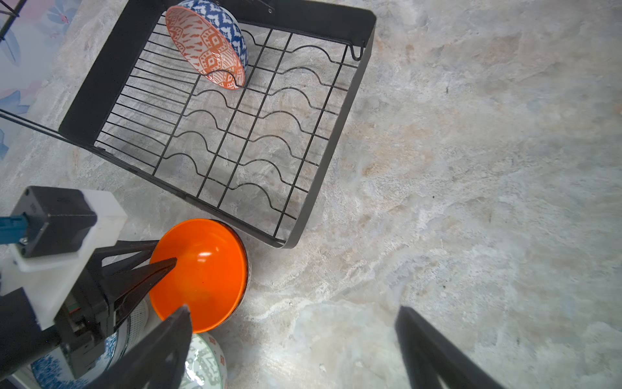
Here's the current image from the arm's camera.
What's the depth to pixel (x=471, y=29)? approximately 29.8 centimetres
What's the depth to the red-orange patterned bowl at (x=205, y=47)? approximately 34.1 centimetres
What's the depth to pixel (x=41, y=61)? approximately 50.5 centimetres
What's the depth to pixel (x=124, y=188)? approximately 37.5 centimetres
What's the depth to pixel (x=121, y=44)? approximately 37.2 centimetres
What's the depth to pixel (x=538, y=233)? approximately 23.8 centimetres
